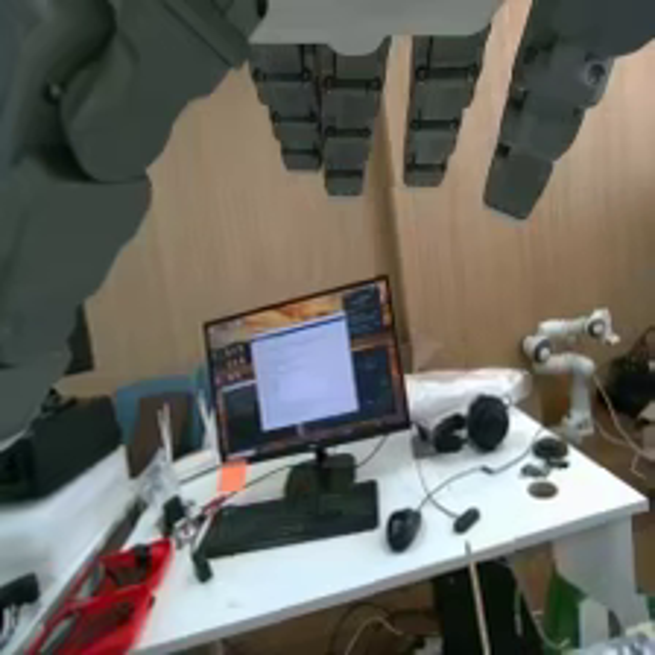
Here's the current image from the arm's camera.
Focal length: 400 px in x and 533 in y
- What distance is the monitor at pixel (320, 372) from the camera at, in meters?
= 1.100
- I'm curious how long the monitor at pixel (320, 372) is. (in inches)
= 20.7
